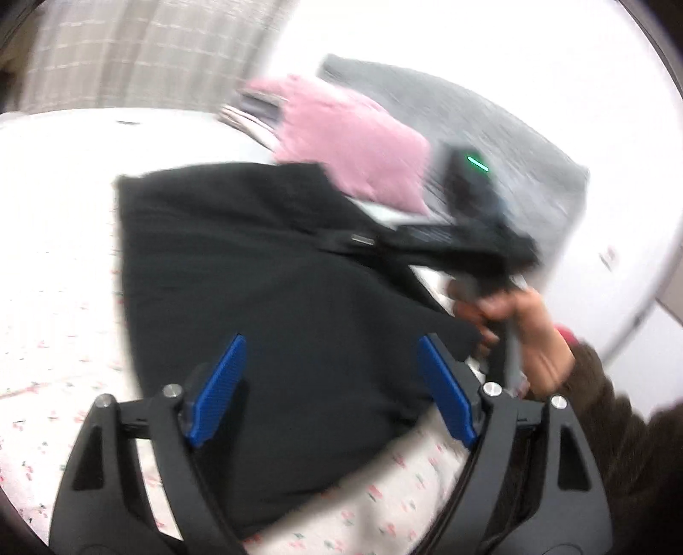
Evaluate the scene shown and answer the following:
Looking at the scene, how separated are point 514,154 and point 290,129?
90.4 centimetres

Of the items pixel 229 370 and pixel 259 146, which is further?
pixel 259 146

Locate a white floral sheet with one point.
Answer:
[55,325]

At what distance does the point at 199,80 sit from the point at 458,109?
74.26 inches

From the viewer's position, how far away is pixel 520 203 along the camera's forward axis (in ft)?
2.757

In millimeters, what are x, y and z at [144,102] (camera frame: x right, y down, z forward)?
(-1403, -1286, 1264)

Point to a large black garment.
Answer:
[264,290]

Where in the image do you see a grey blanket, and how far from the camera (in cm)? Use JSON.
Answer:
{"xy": [491, 128], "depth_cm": 85.2}

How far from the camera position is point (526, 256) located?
15.4cm

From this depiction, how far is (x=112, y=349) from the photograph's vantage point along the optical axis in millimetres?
171

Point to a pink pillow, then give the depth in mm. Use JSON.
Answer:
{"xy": [354, 141], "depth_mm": 745}

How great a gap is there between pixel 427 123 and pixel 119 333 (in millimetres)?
1280

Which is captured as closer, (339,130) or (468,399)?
(468,399)

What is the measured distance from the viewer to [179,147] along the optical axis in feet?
2.302

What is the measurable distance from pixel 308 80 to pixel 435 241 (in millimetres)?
862

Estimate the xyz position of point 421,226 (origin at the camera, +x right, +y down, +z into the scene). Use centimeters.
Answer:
(6.5, -3.5, 18.1)

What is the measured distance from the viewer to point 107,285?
0.713ft

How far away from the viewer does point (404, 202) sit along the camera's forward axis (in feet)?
2.856

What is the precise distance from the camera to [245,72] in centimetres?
167.3

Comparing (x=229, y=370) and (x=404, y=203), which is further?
(x=404, y=203)

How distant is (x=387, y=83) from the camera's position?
1.074m
